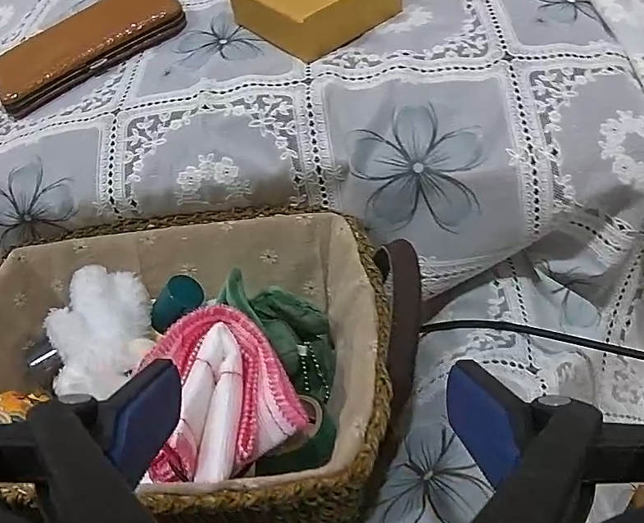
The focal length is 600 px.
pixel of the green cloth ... (291, 318)
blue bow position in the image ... Blue bow not visible
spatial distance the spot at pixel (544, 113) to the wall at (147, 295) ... Not in the image
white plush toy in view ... Yes
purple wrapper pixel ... Not visible
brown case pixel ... (90, 56)
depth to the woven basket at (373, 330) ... 27.5 centimetres
